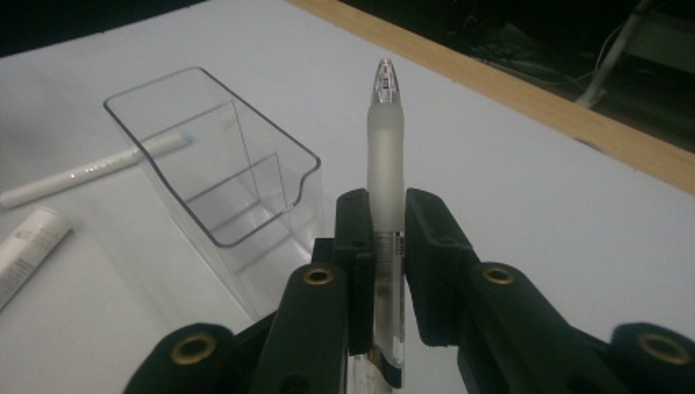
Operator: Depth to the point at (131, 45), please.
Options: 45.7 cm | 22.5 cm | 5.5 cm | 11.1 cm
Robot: 45.7 cm
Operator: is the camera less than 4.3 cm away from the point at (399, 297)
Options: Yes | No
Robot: No
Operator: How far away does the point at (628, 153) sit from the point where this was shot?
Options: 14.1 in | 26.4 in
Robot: 14.1 in
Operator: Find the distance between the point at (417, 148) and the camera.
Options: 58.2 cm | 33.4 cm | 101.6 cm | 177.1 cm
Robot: 33.4 cm
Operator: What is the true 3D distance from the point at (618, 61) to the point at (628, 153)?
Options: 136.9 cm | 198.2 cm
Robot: 136.9 cm
